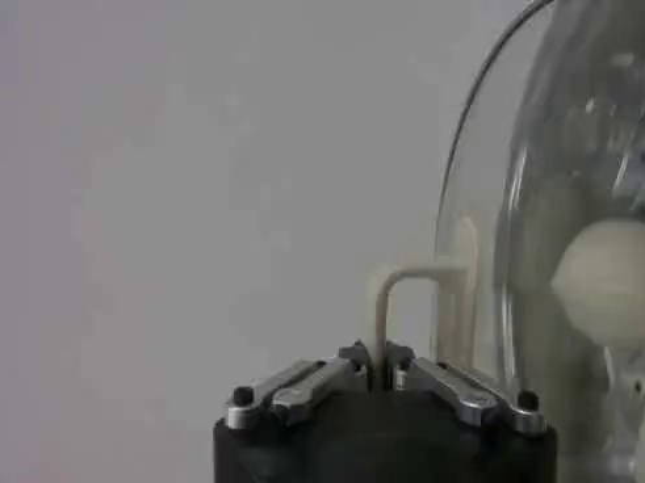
- the spot at x=251, y=227 distance to camera (mm): 451
- closest to lens, the spot at x=428, y=252 or the spot at x=572, y=398: spot at x=572, y=398
- distance camera to the spot at x=20, y=286 (mm): 468
